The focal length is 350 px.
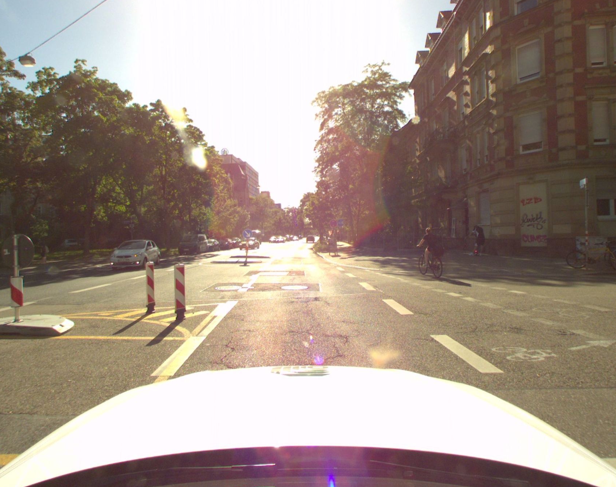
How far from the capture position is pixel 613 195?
16963 millimetres

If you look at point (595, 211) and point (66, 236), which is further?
point (66, 236)

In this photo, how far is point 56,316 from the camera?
624cm

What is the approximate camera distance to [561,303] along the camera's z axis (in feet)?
24.3

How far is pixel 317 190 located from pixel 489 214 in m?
21.8

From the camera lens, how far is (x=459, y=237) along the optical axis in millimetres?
24905

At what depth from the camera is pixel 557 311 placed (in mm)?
6673

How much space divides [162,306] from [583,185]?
742 inches

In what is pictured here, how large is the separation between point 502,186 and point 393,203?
440 inches

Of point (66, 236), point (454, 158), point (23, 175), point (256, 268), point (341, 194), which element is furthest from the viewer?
point (66, 236)

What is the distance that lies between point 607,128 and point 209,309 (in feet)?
65.0

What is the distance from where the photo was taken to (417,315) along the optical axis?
6.68 meters

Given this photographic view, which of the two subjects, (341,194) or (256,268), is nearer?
(256,268)

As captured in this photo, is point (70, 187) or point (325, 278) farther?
point (70, 187)

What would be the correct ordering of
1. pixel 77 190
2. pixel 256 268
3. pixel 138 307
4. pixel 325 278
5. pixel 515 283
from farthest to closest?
pixel 77 190 → pixel 256 268 → pixel 325 278 → pixel 515 283 → pixel 138 307

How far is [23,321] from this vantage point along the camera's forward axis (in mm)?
5811

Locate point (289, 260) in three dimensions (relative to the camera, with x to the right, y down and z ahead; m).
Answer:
(-1.26, 1.06, 22.65)

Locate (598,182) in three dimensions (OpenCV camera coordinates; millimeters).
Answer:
(13421, -2787, 16823)

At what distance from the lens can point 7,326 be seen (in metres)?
5.61

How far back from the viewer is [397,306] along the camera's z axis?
24.4ft

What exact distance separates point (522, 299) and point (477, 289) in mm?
1581

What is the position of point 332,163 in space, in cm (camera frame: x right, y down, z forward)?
(254, -838, 3717)

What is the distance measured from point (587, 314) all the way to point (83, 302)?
409 inches
